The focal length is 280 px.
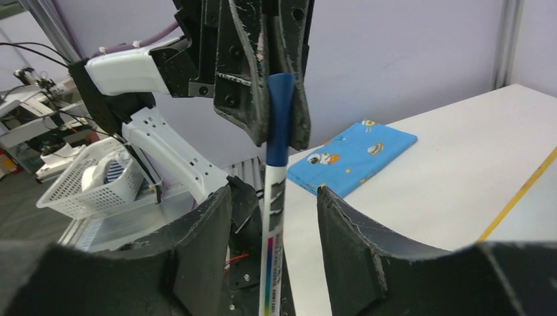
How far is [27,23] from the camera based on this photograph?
109.58 inches

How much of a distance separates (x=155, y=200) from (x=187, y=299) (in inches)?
31.24

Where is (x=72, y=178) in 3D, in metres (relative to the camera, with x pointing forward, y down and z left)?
(0.878, 0.060, 0.638)

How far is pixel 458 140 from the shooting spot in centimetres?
63.8

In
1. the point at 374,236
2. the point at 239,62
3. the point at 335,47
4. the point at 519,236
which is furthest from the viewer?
the point at 335,47

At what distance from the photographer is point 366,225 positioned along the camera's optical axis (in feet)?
0.302

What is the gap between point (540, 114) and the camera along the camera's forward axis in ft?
2.062

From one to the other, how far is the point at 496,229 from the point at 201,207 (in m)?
0.359

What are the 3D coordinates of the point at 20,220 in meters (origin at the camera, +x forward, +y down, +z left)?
(2.737, 0.601, 2.499)

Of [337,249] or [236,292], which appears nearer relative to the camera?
[337,249]

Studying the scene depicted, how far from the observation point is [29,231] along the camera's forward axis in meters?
2.513

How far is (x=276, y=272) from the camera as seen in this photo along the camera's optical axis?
0.142 meters

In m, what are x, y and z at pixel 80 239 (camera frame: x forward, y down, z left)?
(0.749, 0.215, 0.523)

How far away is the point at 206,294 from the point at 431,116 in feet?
2.622

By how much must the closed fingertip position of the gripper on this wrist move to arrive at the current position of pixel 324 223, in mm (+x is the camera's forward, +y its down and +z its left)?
(-29, 11, -22)

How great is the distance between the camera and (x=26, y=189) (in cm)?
334.0

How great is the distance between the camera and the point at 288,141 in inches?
5.13

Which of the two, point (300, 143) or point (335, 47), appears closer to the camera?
point (300, 143)

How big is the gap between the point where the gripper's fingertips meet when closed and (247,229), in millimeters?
397

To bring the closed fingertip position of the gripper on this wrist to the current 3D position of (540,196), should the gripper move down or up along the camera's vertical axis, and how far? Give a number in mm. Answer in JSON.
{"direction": "down", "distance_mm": 22}

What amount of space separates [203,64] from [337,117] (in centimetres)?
65.5

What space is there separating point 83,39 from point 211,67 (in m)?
0.613

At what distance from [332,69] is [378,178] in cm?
30.7

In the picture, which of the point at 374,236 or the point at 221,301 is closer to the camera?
the point at 374,236

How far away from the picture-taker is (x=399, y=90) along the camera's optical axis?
78.5 cm

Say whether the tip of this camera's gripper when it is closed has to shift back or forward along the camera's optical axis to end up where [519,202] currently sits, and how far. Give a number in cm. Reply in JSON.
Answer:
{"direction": "forward", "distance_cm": 15.9}

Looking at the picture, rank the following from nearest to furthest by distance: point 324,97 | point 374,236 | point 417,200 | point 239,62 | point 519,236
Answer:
1. point 374,236
2. point 239,62
3. point 519,236
4. point 417,200
5. point 324,97
